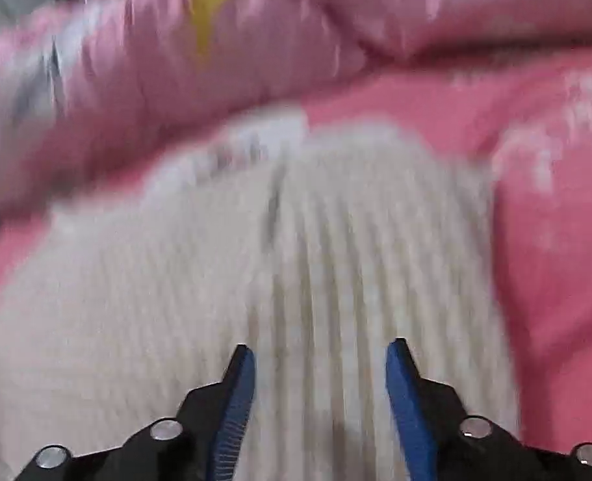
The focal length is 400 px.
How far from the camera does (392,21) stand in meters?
0.33

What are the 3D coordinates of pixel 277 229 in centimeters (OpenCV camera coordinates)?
(-1.0, -0.6, 21.5)

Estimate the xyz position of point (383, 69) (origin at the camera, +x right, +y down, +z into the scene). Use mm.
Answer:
(87, -175, 381)

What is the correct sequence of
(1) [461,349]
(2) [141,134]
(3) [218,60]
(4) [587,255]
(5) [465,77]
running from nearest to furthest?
(1) [461,349] < (4) [587,255] < (5) [465,77] < (3) [218,60] < (2) [141,134]

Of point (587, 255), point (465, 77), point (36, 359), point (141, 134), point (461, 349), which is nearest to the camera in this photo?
point (461, 349)

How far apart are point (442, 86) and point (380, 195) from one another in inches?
6.85

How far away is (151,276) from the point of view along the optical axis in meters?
0.24

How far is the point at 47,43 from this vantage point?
1.475ft

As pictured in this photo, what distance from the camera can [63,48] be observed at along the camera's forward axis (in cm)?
43.6

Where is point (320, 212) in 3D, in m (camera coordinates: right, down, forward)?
(0.013, -0.015, 0.212)

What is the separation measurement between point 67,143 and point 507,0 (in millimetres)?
559

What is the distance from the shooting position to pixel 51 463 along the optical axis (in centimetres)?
6.3

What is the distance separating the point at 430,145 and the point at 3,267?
0.65 metres

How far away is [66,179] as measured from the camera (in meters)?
0.59

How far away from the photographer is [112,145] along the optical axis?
51.3 cm

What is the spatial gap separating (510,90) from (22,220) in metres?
0.78

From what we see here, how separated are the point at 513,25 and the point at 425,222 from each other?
10.69 inches

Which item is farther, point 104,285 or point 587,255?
point 104,285

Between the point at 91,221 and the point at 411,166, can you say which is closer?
the point at 411,166

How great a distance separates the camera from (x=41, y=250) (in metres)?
0.37

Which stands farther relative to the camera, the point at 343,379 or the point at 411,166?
the point at 411,166

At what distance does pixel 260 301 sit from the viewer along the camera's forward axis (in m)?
0.19

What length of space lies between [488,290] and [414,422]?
0.08 meters
